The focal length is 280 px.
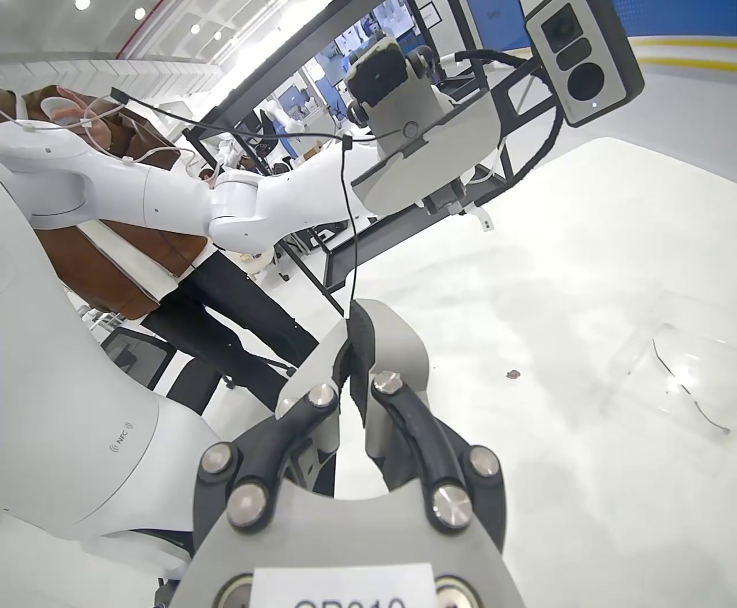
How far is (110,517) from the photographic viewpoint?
319 millimetres

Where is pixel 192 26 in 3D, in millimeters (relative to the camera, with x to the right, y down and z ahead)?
(-2148, -3628, 3323)

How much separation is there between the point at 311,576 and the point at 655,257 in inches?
17.19

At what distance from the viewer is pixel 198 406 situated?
1.08 metres

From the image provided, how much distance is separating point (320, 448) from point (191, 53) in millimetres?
5672

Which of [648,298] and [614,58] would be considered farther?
[648,298]

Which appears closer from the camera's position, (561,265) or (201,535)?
(201,535)

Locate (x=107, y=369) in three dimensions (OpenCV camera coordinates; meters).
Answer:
(-0.326, 0.086, 0.356)

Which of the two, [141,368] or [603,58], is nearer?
[603,58]

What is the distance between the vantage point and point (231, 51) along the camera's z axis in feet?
13.15

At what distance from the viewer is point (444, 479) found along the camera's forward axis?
6.1cm

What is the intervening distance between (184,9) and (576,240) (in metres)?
4.94

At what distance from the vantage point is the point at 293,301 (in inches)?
82.02

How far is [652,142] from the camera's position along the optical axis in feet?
3.55

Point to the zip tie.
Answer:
[354, 230]

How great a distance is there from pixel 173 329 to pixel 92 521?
615 millimetres

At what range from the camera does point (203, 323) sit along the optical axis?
0.90 m

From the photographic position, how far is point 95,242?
2.176 feet
